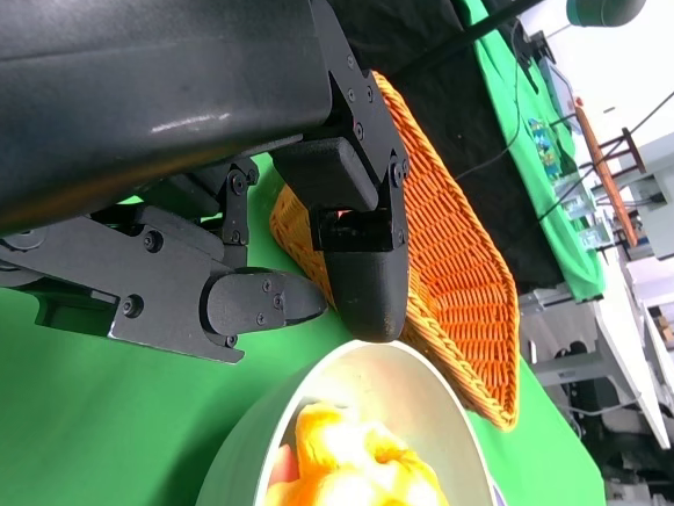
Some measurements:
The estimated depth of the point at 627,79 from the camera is 168.0 centimeters.
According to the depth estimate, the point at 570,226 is 95.7 centimeters from the camera.
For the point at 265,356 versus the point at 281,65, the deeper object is the point at 265,356.
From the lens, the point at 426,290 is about 49.2 centimeters away.
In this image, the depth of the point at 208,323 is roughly 9.7 centimeters.
